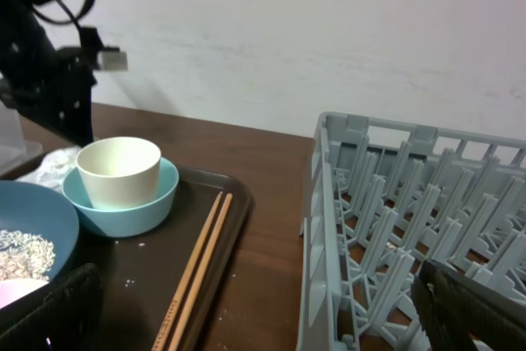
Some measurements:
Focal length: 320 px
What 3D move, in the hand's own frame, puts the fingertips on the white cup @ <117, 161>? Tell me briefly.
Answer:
You'd move 5.6in to the left, 2.1in down and 9.1in forward.
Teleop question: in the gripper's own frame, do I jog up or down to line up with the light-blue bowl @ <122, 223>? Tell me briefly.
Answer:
Move the gripper down.
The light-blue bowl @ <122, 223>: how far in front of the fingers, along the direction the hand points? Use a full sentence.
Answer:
For the fingertips to be even with the light-blue bowl @ <122, 223>, the arm must advance 7.2in.
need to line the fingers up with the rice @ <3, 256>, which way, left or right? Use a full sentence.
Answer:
Relative to my fingers, the rice @ <3, 256> is on my left.
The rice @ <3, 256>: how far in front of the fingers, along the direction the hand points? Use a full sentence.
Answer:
The forward distance from the fingertips along the gripper's pointing direction to the rice @ <3, 256> is 6.1in.
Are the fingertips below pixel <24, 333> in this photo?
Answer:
No.
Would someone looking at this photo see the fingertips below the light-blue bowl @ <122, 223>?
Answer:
Yes.
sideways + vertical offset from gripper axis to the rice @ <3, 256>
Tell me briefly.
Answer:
The gripper should go 9.0in to the left and 4.6in down.
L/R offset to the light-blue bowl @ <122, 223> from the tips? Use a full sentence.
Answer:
The lateral shift required before the jaws line up with the light-blue bowl @ <122, 223> is 5.0in to the left.
